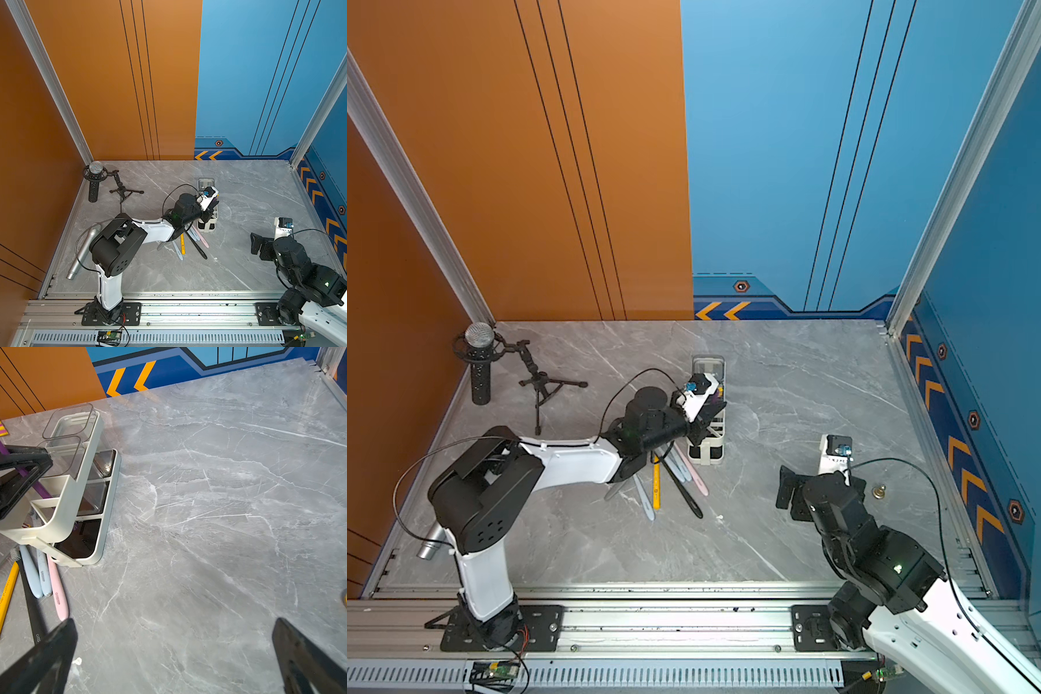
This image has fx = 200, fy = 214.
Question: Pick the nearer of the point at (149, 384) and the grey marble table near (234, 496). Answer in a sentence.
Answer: That's the grey marble table near (234, 496).

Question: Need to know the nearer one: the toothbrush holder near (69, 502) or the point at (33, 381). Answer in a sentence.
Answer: The toothbrush holder near (69, 502) is nearer the lens.

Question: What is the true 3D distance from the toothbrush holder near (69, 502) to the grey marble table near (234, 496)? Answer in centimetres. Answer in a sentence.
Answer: They're about 24.6 centimeters apart.

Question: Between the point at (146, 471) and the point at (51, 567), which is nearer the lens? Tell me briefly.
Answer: The point at (51, 567), it seems.

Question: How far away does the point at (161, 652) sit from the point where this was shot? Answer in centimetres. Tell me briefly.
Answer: Roughly 24.3 centimeters from the viewpoint.

